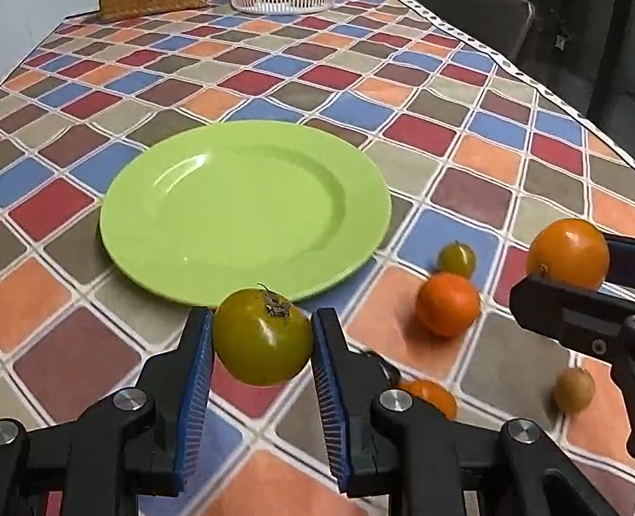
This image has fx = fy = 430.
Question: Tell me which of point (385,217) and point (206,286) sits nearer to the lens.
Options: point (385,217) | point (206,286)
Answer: point (206,286)

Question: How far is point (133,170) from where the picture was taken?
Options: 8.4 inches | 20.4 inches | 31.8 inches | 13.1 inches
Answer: 13.1 inches

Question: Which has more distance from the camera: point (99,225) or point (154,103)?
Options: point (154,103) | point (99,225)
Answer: point (154,103)

